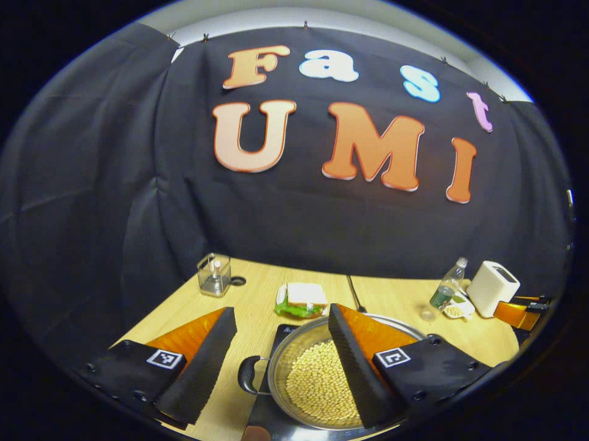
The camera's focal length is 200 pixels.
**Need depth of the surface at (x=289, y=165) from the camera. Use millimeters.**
Maybe 612 mm.

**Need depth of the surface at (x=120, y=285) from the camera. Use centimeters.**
Approximately 47.0 cm.

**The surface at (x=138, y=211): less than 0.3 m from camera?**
nope

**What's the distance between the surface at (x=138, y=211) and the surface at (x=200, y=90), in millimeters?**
613 mm

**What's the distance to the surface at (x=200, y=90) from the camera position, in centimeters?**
About 56.3 cm.

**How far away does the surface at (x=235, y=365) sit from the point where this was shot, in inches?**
It's about 10.0 in away.

